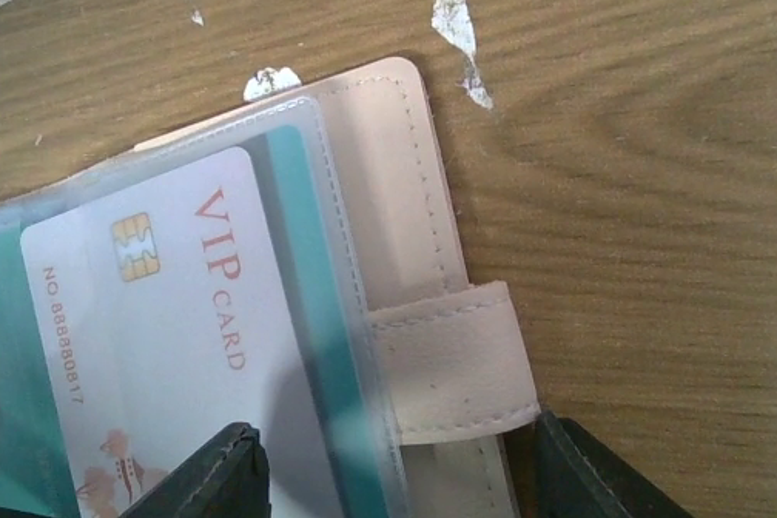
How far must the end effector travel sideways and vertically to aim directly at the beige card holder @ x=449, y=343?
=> right by 0.7 cm, up by 1.9 cm
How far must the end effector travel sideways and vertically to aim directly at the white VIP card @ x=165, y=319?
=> left by 4.2 cm, up by 1.3 cm
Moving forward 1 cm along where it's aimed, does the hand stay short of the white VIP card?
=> yes
